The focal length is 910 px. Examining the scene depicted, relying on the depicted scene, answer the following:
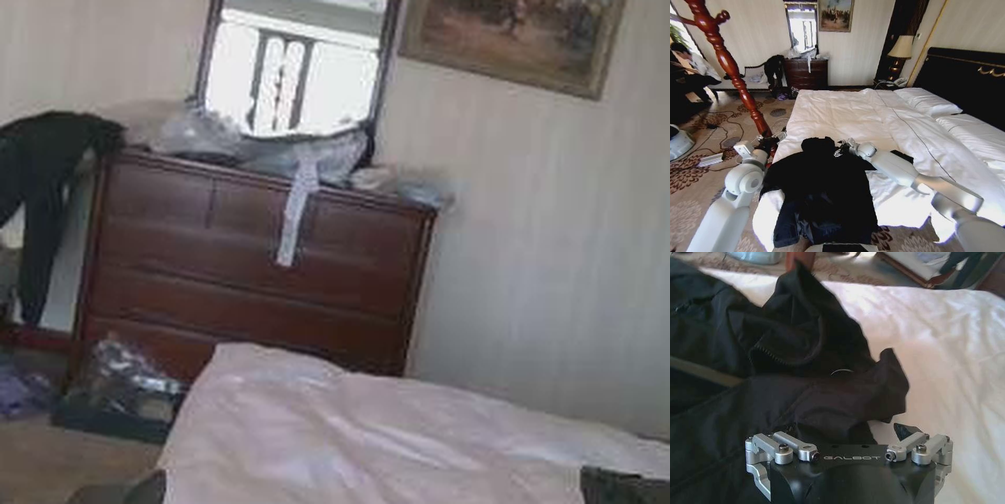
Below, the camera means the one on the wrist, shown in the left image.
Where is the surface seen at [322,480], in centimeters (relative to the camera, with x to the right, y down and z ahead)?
(-1.6, 29.3, 116.1)

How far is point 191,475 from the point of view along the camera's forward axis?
3.582 ft

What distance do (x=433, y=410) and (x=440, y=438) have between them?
0.152 metres

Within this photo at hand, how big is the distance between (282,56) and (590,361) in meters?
1.748

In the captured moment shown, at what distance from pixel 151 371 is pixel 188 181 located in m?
0.667

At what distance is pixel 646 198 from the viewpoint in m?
3.668

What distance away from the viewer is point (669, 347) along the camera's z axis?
3.742m

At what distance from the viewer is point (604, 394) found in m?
3.758

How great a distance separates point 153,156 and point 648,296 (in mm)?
2055

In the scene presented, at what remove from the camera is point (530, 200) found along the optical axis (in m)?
3.656

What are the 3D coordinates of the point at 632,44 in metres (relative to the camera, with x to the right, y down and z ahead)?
(1.163, -0.809, 3.590)

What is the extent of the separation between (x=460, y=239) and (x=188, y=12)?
4.555 feet

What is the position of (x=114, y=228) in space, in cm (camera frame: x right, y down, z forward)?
(-76.0, -8.3, 313.5)

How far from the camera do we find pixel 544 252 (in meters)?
3.684

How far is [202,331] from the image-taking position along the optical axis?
3.165 m

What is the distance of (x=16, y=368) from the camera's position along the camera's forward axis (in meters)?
3.050

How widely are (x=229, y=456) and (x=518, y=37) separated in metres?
2.761

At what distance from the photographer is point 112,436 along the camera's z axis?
284.8cm
